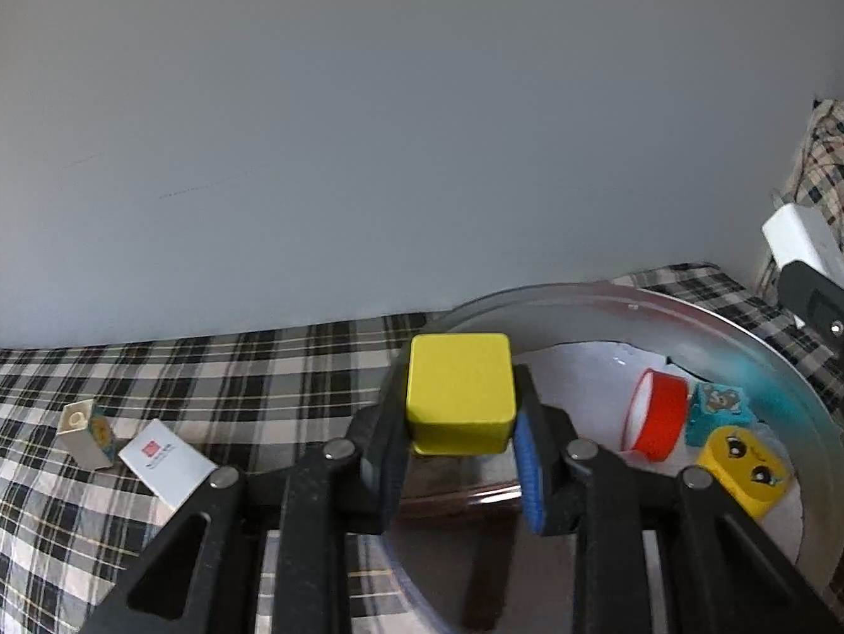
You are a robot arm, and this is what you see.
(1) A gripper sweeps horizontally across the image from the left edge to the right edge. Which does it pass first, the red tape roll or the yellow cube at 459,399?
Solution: the yellow cube
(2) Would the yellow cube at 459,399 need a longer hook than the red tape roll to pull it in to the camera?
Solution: no
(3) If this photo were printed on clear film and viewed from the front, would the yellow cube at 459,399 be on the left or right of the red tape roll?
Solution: left
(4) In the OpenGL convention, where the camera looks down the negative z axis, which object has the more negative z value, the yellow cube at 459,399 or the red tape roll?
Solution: the red tape roll
